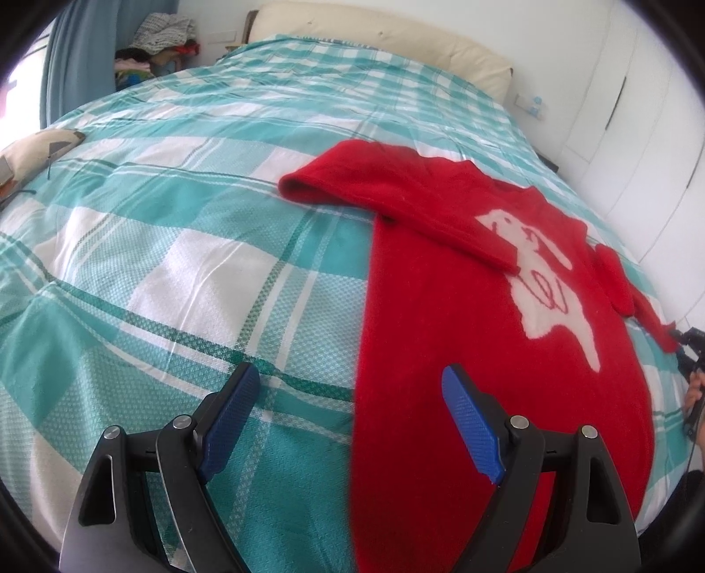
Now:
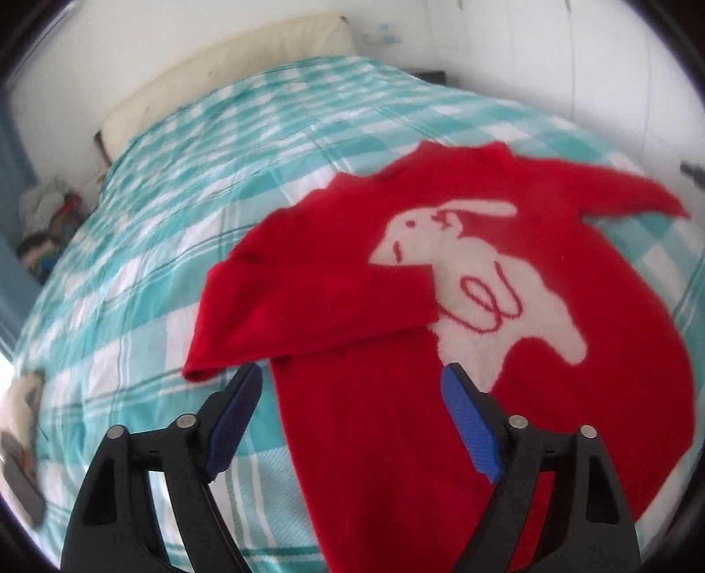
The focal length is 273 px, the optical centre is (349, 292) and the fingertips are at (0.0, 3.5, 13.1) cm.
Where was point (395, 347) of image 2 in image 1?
[483, 269]
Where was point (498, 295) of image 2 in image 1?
[555, 293]
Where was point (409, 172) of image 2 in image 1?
[516, 194]
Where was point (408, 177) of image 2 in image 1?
[515, 196]
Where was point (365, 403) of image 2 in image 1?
[453, 285]
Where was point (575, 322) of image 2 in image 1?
[596, 348]
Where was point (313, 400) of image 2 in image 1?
[408, 258]
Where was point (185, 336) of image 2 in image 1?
[286, 168]
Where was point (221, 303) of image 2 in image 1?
[351, 160]
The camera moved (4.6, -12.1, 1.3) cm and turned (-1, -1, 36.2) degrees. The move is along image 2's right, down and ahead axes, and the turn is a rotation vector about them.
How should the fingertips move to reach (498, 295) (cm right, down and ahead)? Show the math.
In image 1: (555, 293)
Lens distortion: too large to triangulate
Estimated depth ≈ 18.9 cm
Right of the camera ≈ 11.6 cm
Down from the camera ≈ 0.2 cm
Offset = (right, down, depth) − fingertips = (11.6, 0.2, 18.9) − (0.0, 3.5, 13.1) = (11.6, -3.3, 5.8) cm
Between the fingers? no
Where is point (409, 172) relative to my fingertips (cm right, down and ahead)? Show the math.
In image 1: (516, 194)
Lens distortion: too large to triangulate
Estimated depth ≈ 30.6 cm
Right of the camera ≈ 7.3 cm
Down from the camera ≈ -14.7 cm
Offset = (right, down, depth) − fingertips = (7.3, -14.7, 30.6) − (0.0, 3.5, 13.1) = (7.3, -18.2, 17.5) cm
Between the fingers? no
